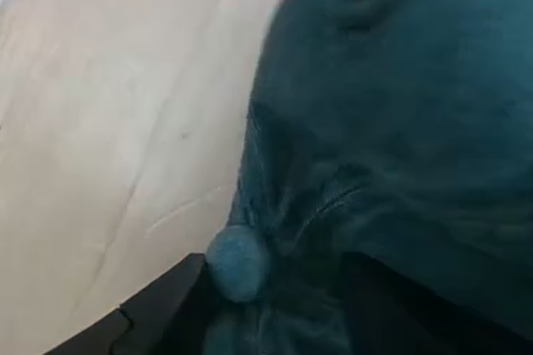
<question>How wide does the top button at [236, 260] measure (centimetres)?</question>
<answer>1.4 centimetres</answer>
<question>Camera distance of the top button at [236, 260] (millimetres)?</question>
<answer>Depth: 99 millimetres.</answer>
